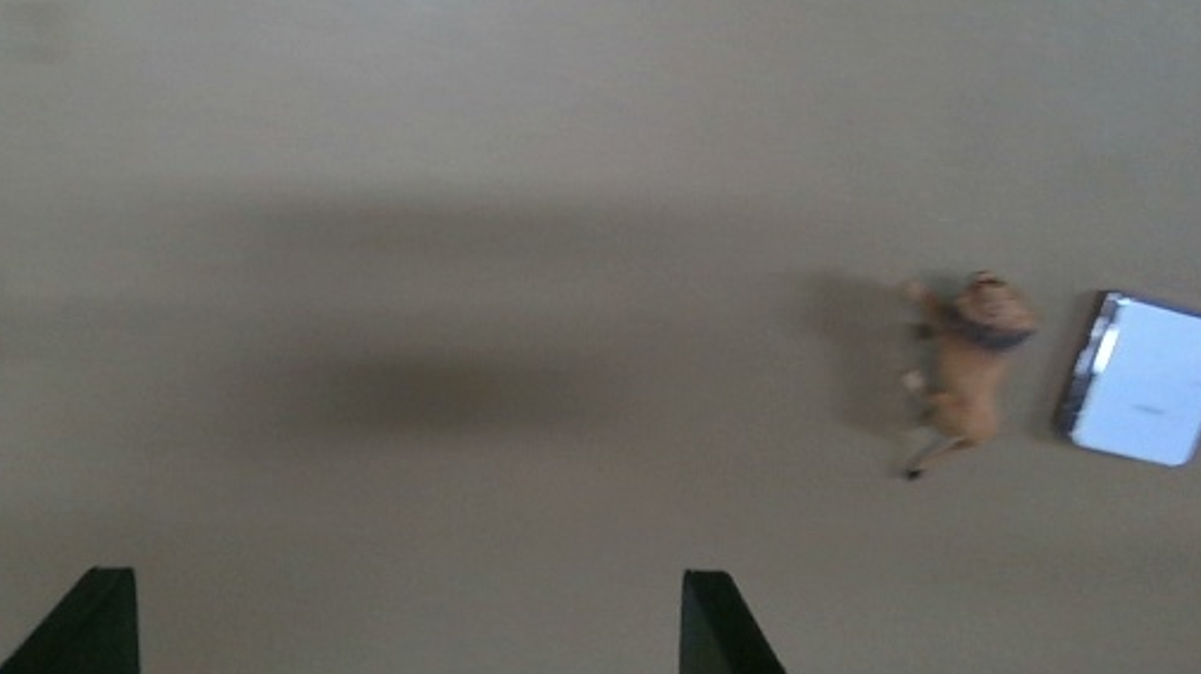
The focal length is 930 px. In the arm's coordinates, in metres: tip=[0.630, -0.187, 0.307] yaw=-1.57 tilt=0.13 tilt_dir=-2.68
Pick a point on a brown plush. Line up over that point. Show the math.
Brown plush: at (973, 327)
Spot straight below the gripper: (413, 240)
Offset right in the image: about 0.265 m
Offset up in the image: about -0.039 m
Image right, in the arm's axes = (cos(yaw), sin(yaw)) = (cos(-1.57), sin(-1.57)) = (0.001, -1.000)
Image up, in the arm's axes = (-sin(yaw), cos(yaw)) = (1.000, 0.001)
Move = offset right * image right + offset up * image up = 0.265 * (0.001, -1.000) + (-0.039) * (1.000, 0.001) = (-0.039, -0.265) m
New position = tip + move = (0.630, -0.187) + (-0.039, -0.265) = (0.591, -0.452) m
Distance to move = sqrt((-0.039)^2 + (-0.265)^2) = 0.268 m
Lined up before the move (within 0.02 m)? 0.268 >= 0.02, so no
